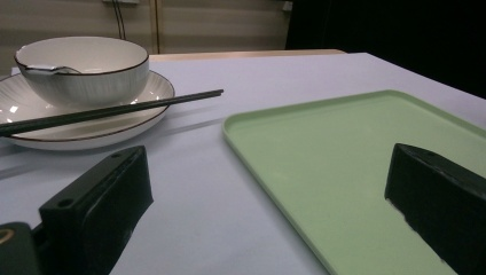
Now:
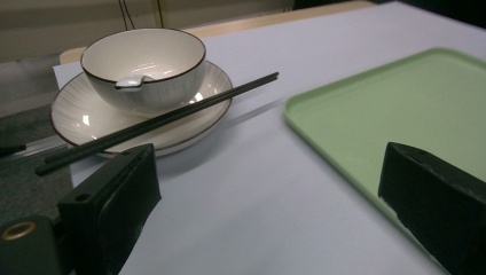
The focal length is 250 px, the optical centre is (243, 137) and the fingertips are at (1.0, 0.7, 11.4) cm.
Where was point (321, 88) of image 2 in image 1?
[267, 111]
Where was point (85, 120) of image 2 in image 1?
[12, 110]
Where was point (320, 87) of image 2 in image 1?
[266, 110]
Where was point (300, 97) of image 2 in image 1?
[243, 116]
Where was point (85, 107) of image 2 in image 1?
[21, 100]
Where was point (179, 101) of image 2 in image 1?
[113, 101]
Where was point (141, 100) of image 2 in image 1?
[66, 92]
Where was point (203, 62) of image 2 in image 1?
[144, 69]
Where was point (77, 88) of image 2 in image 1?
[19, 83]
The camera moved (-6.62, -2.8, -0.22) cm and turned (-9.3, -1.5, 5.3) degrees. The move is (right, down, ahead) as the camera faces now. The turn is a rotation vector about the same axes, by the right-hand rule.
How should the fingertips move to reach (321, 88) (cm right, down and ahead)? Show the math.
Match in image 1: (267, 111)
Lens distortion: small
Corrected for the turn = (267, 111) rotated by (9.3, 1.5, -5.3) degrees = (270, 66)
Shift in x = 270 − 321 = -51 px
Pixels from centre = 270 − 243 = 27 px
Depth = (focal length × move right − pixels from centre × move ahead) / shift = (250 × (-6.62) − 27 × (-0.22)) / (-51) = (-1655 − (-5.94)) / (-51) = -1649.06 / (-51) = 32.3 cm
Right of the camera = (x − centre x) × depth / focal length = (321 − 243) × 32.3 / 250 = 10.1 cm
Down from the camera = (y − centre y) × depth / focal length = (88 − 137) × 32.3 / 250 = -6.3 cm
Offset = (right, down, depth) − fingertips = (10.1, -6.3, 32.3) − (1.0, 0.7, 11.4) = (9.1, -7.0, 20.9) cm
Between the fingers? no
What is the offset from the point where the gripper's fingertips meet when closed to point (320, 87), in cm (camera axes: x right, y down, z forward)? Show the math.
Match in image 1: (266, 110)
Lens distortion: small
Corrected for the turn = (266, 110) rotated by (9.3, 1.5, -5.3) degrees = (269, 65)
Shift in x = 269 − 320 = -51 px
Pixels from centre = 269 − 243 = 26 px
Depth = (focal length × move right − pixels from centre × move ahead) / shift = (250 × (-6.62) − 26 × (-0.22)) / (-51) = (-1655 − (-5.72)) / (-51) = -1649.28 / (-51) = 32.3 cm
Right of the camera = (x − centre x) × depth / focal length = (320 − 243) × 32.3 / 250 = 9.9 cm
Down from the camera = (y − centre y) × depth / focal length = (87 − 137) × 32.3 / 250 = -6.5 cm
Offset = (right, down, depth) − fingertips = (9.9, -6.5, 32.3) − (1.0, 0.7, 11.4) = (8.9, -7.2, 20.9) cm
Between the fingers? no
